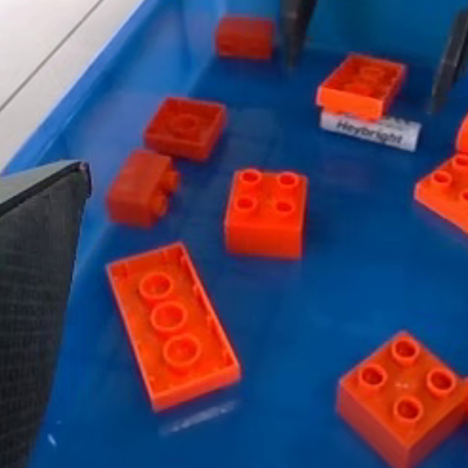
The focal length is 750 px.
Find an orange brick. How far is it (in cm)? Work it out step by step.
Location: (400, 398)
Edge pixels: (365, 361), (442, 440)
Size in pixels = √((442 - 365)² + (440 - 361)²) = 110 px
Physical size ≈ 3.2 cm
Depth = focal length × physical size / size in pixels = 750 × 3.2 / 110 = 21.8 cm
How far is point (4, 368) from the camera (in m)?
0.07
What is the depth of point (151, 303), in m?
0.26
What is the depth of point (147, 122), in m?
0.34
